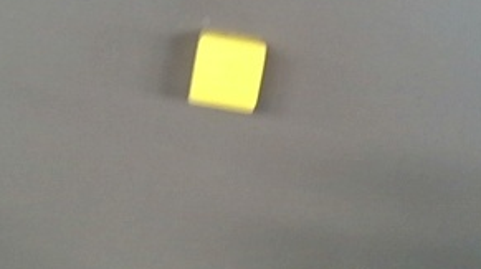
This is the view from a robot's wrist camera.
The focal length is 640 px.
For the yellow block, the width is 0.050 meters.
